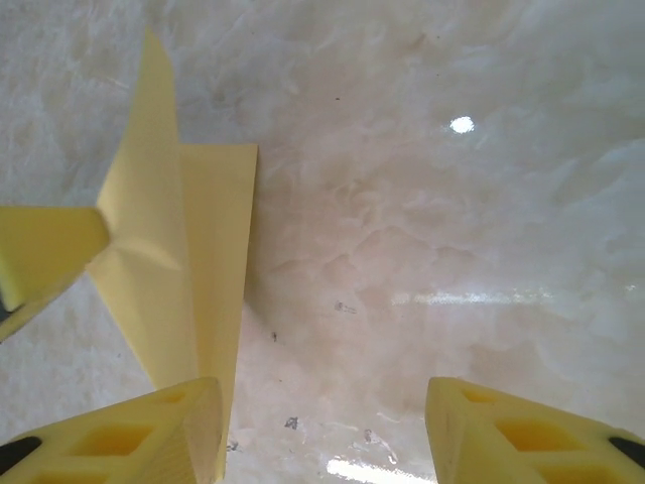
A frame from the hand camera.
(1) Say the depth of pixel (137, 165).
Solution: Looks like 141 millimetres.
(2) Tell which is farther away: pixel (85, 59) or pixel (339, 29).
Solution: It's pixel (85, 59).
(3) How far off is pixel (100, 17) from whoever took this picture?
Solution: Pixel (100, 17) sits about 404 millimetres away.
(4) How far into the scene is pixel (437, 411), counting from the camera?
Solution: Depth: 85 millimetres.
(5) Work out how far pixel (200, 102) is from pixel (437, 411).
Solution: 298 millimetres or so.
(6) Seen from the camera, which is farther off, pixel (570, 435) or pixel (200, 102)?
Solution: It's pixel (200, 102).
(7) Next, the distance between pixel (100, 17) and pixel (85, 59).
Solution: Somewhere around 46 millimetres.
